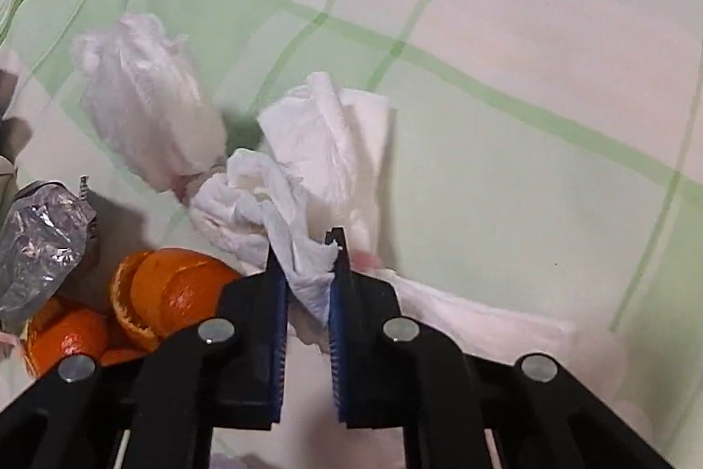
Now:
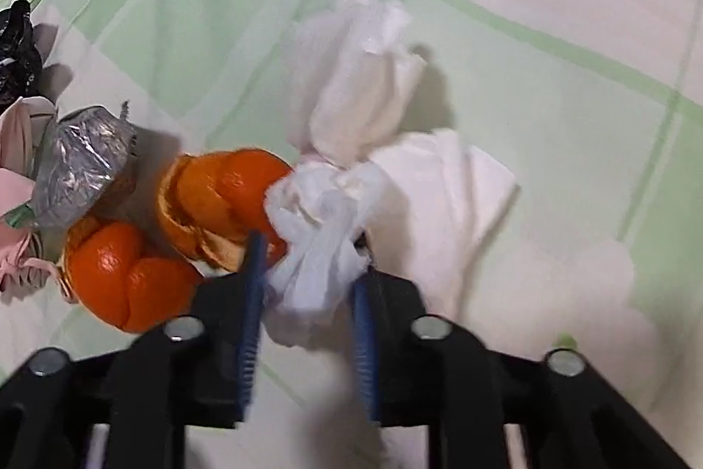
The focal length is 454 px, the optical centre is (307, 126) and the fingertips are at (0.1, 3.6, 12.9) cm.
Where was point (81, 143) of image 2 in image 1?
[39, 218]
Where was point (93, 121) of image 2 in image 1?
[51, 193]
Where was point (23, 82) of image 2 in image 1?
out of view
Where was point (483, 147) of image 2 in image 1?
[476, 235]
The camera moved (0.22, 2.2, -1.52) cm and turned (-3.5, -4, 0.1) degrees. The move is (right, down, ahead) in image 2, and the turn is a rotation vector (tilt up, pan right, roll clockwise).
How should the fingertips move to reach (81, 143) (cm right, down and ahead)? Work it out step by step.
Match in image 1: (39, 218)
Lens distortion: too large to triangulate
Depth ≈ 17.2 cm
Right of the camera ≈ -9.4 cm
Down from the camera ≈ 0.7 cm
Offset = (right, down, depth) - fingertips = (-9.4, 0.7, 17.2) - (0.1, 3.6, 12.9) = (-9.5, -2.9, 4.3) cm
Is that point where the fingertips would close? no
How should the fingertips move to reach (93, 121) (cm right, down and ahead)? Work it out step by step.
Match in image 1: (51, 193)
Lens distortion: too large to triangulate
Depth ≈ 17.6 cm
Right of the camera ≈ -9.0 cm
Down from the camera ≈ -0.2 cm
Offset = (right, down, depth) - fingertips = (-9.0, -0.2, 17.6) - (0.1, 3.6, 12.9) = (-9.1, -3.8, 4.7) cm
Is that point where the fingertips would close? no
